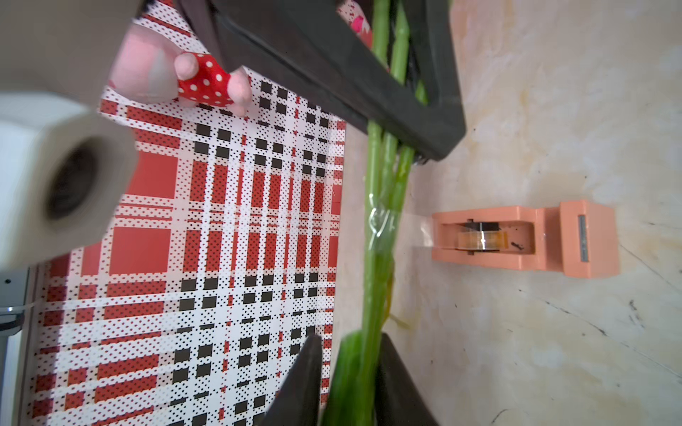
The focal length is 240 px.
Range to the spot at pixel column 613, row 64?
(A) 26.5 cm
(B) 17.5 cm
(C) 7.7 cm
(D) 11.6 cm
(B)

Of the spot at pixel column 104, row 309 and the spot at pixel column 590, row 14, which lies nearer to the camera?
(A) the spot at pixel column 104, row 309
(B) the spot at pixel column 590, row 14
(B)

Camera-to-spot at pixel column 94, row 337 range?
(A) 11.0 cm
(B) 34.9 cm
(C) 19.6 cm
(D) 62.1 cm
(B)

